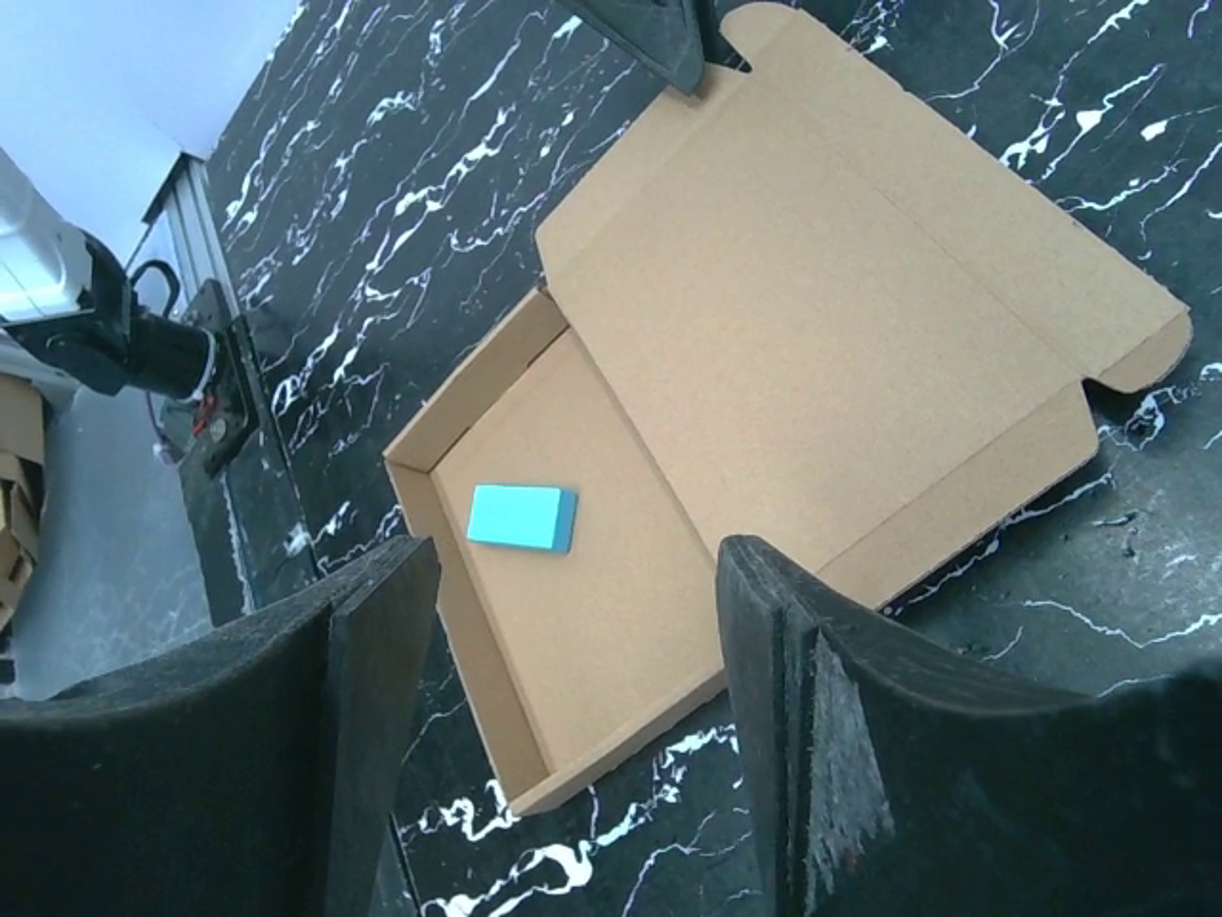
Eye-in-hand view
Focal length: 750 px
If this photo were flipped vertically, top to bottom, would the brown cardboard blank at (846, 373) be on the right or left side of the small blue block at (516, 516)? Format: JSON
=> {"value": "right"}
In top-left-origin pixel coordinates, would checking whether the y of the small blue block at (516, 516) is below the y of the brown cardboard blank numerically return true? Format: JSON
=> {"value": "no"}
If a divider were set up midway between the brown cardboard blank and the small blue block at (516, 516), which compartment would the small blue block at (516, 516) end up in, from the camera's view: right or left? Format: JSON
=> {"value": "left"}
Treated as a south-up map, would the small blue block at (516, 516) lie to the south of the brown cardboard blank? Format: JSON
=> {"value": "no"}
Scanned at equal distance, which of the small blue block at (516, 516) or the brown cardboard blank would fill more pixels of a time-of-flight sensor's image? Format: JSON
=> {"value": "the brown cardboard blank"}
If one sentence says the box at (816, 335) is not left of centre and another says the box at (816, 335) is not right of centre, which sentence is wrong, the first or the second? Format: JSON
=> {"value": "the second"}
